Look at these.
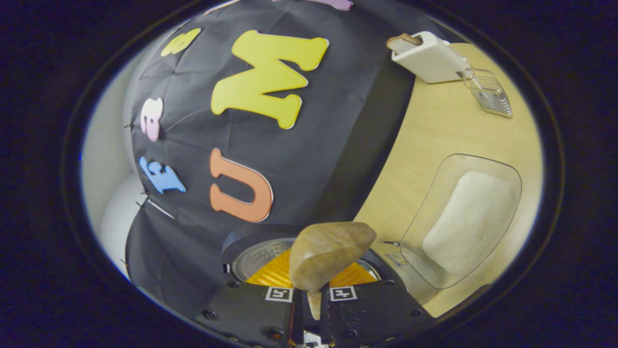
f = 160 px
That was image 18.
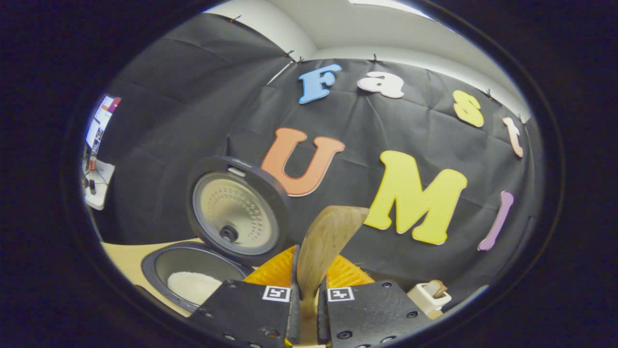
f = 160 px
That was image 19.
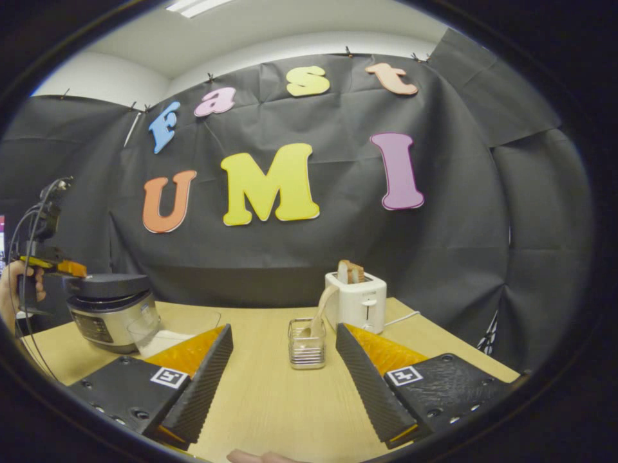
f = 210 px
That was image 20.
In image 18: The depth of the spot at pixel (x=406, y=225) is 34.9cm.
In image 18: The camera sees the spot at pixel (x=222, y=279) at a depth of 69.0cm.
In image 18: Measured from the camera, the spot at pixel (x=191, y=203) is 51.4cm away.
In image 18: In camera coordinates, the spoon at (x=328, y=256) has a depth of 7.2cm.
